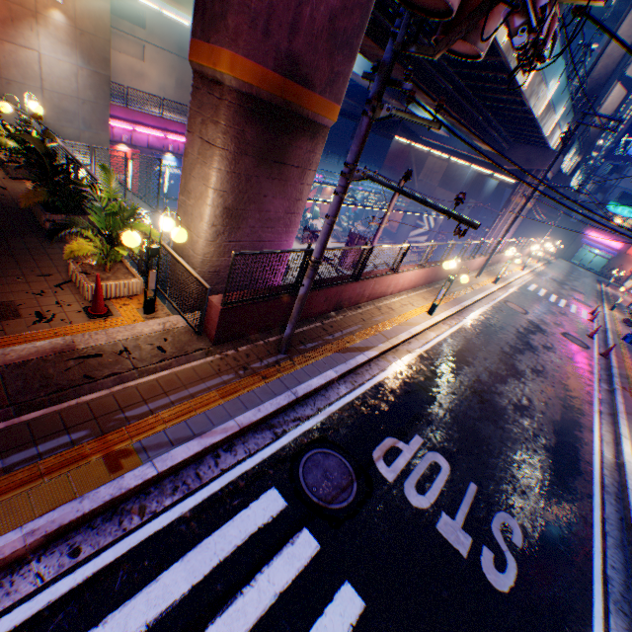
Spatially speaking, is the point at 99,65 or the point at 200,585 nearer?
the point at 200,585

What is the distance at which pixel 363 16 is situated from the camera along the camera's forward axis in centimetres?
660

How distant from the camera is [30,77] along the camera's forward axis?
15359 millimetres

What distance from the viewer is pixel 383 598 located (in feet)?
13.8

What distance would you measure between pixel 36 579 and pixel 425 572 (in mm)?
4833

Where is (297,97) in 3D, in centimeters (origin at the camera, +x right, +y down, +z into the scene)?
(-38, -455, 658)

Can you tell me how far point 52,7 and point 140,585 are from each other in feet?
75.3

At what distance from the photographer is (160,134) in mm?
24234

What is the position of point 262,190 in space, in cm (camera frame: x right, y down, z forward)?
(-125, -293, 736)

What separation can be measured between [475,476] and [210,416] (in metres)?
5.45

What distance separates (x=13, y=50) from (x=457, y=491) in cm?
2434

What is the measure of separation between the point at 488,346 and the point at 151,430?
11.9 m

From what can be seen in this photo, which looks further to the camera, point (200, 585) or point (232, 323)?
point (232, 323)

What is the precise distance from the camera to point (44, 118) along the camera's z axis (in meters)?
16.5

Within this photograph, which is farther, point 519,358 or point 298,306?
point 519,358

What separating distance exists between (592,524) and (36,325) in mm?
11391

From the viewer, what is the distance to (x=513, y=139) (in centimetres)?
2770

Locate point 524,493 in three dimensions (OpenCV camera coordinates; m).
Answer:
(4.36, 3.70, 6.60)

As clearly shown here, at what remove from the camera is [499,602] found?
15.2 feet

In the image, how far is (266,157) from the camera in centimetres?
694

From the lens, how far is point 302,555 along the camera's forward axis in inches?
169

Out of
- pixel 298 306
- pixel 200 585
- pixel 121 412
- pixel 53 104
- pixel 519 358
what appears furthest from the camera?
pixel 53 104

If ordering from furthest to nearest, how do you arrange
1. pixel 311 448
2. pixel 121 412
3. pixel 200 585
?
pixel 311 448 > pixel 121 412 > pixel 200 585
